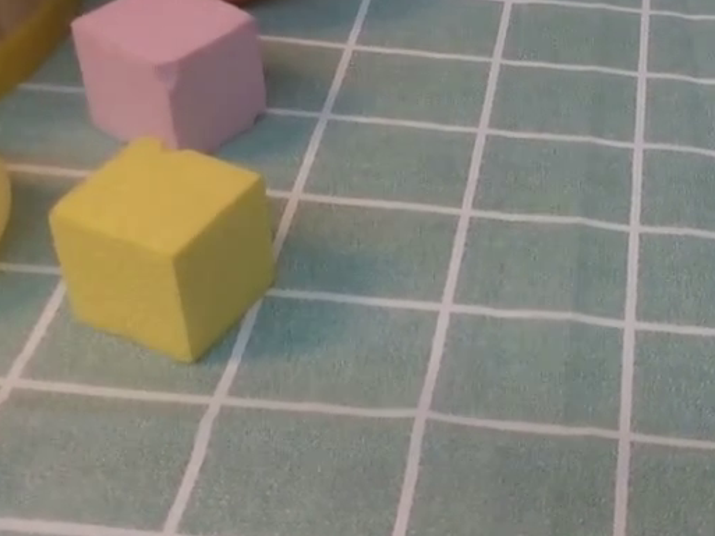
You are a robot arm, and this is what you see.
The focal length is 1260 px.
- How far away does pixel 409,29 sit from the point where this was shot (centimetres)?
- approx. 42.4 cm
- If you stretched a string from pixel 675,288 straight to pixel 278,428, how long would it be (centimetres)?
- approx. 10.9 cm
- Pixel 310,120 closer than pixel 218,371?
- nope
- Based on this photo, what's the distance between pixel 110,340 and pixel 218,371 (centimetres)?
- approx. 2.8 cm
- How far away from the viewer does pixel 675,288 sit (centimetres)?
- approx. 32.4 cm
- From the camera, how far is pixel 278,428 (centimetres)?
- approx. 29.5 cm
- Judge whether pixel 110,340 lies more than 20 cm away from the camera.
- yep
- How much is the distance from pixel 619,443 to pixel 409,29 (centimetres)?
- approx. 18.7 cm
